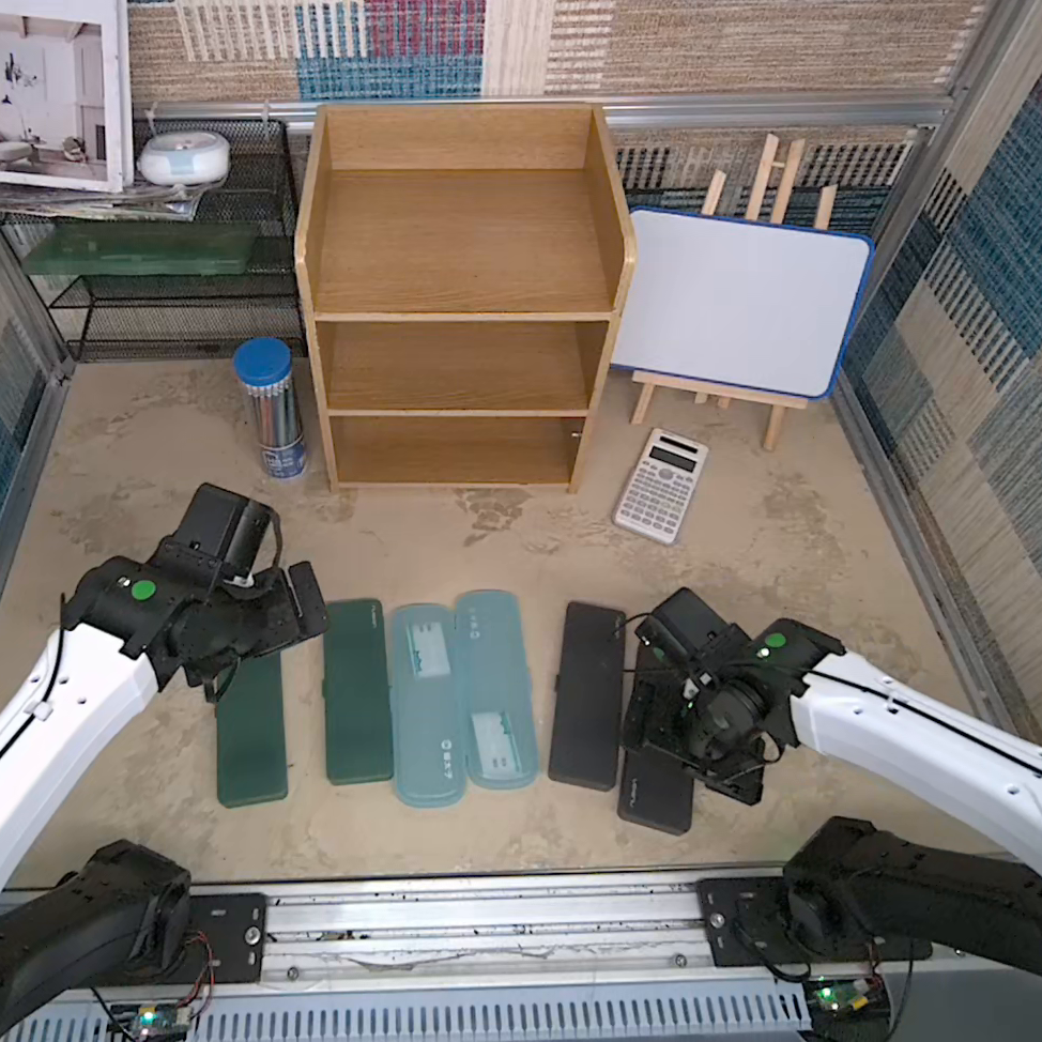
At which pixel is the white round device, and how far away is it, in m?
(173, 158), 0.875 m
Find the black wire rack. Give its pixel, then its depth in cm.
(231, 276), 95.9 cm
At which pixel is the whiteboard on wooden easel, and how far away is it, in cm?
(760, 308), 101.1 cm
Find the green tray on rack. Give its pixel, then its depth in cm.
(72, 248), 100.8 cm
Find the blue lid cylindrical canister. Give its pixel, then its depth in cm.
(263, 366), 93.8 cm
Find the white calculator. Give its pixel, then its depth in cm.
(658, 497), 104.2 cm
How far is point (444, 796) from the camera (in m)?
0.824
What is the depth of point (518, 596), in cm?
97.0
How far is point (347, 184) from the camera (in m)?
0.960
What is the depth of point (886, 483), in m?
1.131
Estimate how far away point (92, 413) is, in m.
1.170
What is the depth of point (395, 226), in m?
0.911
